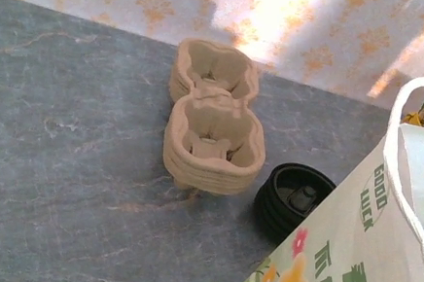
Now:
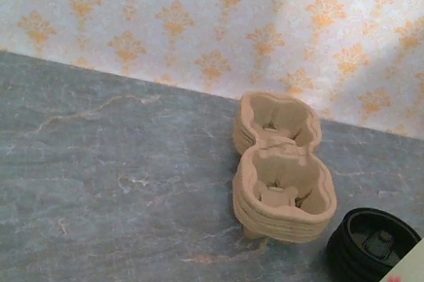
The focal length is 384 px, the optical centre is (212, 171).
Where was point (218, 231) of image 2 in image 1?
[148, 181]
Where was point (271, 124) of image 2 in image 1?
[210, 75]
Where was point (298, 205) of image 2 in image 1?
[228, 158]
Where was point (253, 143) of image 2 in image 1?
[187, 92]
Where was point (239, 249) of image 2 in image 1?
[168, 199]
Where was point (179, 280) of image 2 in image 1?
[104, 228]
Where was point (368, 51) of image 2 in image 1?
[314, 5]
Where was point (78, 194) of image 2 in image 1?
out of view
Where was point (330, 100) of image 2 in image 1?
[274, 54]
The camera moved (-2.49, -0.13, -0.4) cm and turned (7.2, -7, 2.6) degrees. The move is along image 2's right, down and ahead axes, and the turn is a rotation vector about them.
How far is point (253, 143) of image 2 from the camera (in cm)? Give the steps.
In image 1: (187, 92)
Lens distortion: small
Without the rotation = (187, 92) rotated by (-7.2, 7, -2.6) degrees = (232, 142)
Parallax in x = 232 - 253 = -21 px
Pixels from centre = 232 - 212 = 20 px
Depth = (focal length * move right - pixels from centre * move ahead) / parallax = (384 * (-2.49) - 20 * (-0.4)) / (-21) = (-956.16 - (-8)) / (-21) = -948.16 / (-21) = 45.2 cm
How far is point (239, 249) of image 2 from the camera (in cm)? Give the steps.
In image 1: (168, 199)
Lens distortion: small
Without the rotation = (168, 199) rotated by (-7.2, 7, -2.6) degrees = (217, 249)
Parallax in x = 217 - 239 = -22 px
Pixels from centre = 217 - 212 = 5 px
Depth = (focal length * move right - pixels from centre * move ahead) / parallax = (384 * (-2.49) - 5 * (-0.4)) / (-22) = (-956.16 - (-2)) / (-22) = -954.16 / (-22) = 43.4 cm
